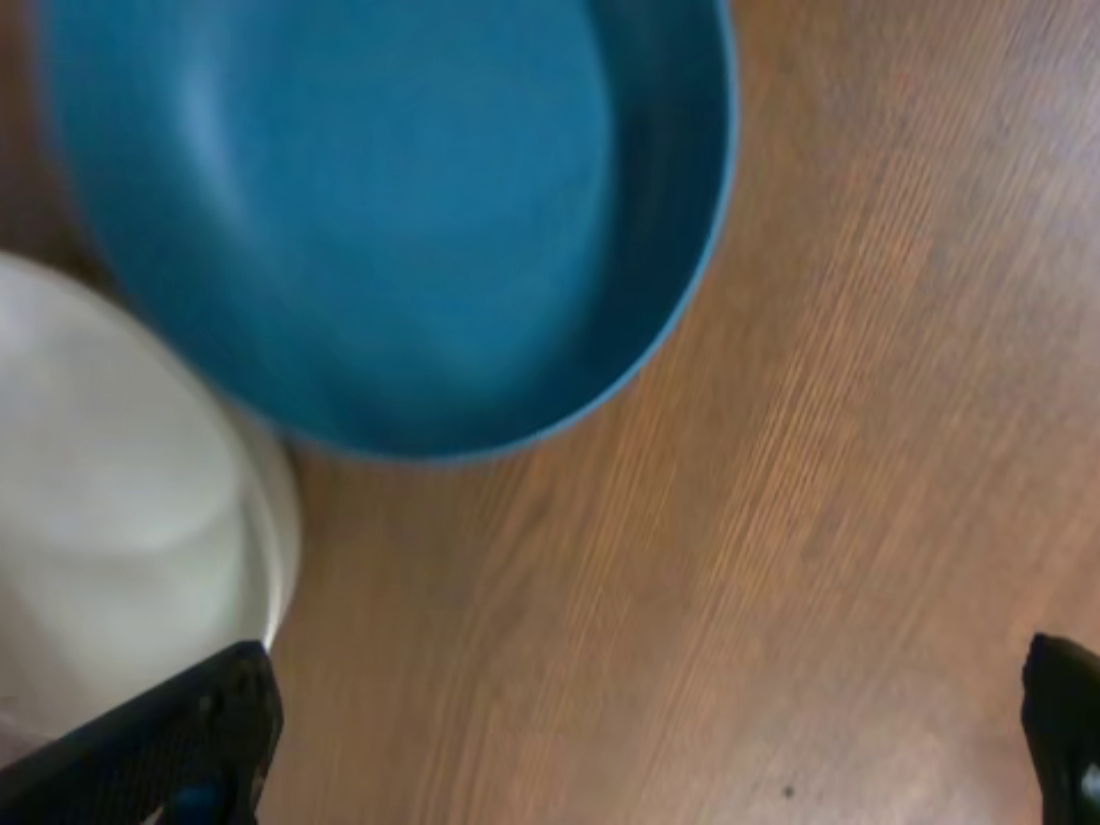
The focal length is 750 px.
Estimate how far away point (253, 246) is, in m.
0.267
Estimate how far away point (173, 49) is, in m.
0.245
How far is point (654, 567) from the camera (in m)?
0.291
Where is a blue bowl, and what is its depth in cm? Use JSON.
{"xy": [397, 186], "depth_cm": 25.4}
